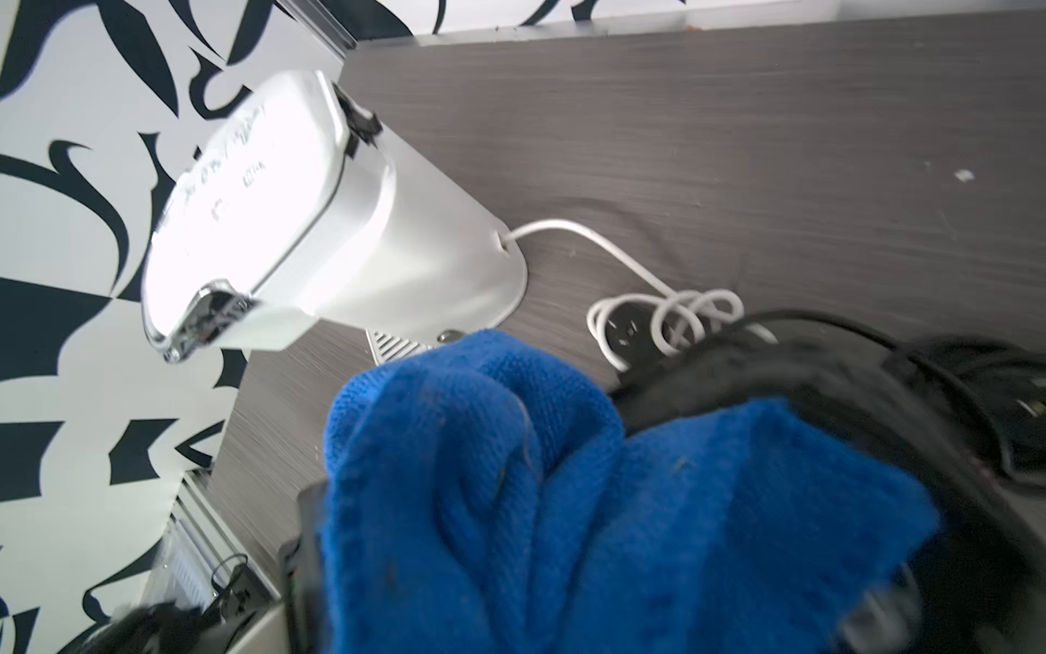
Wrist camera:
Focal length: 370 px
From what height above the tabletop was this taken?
It's 33.3 centimetres up.
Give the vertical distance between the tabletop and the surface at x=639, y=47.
Its height is 0.0 centimetres.
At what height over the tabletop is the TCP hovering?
The drop is 24.2 centimetres.
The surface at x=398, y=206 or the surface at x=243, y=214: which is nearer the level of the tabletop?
It's the surface at x=398, y=206.
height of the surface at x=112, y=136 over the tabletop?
Its height is 19.9 centimetres.
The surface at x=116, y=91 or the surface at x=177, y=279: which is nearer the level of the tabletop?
The surface at x=116, y=91 is lower.
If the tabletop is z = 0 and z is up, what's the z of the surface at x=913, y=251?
It's 0.0 centimetres up.
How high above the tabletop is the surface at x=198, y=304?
Its height is 23.4 centimetres.
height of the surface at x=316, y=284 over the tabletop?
Its height is 19.5 centimetres.
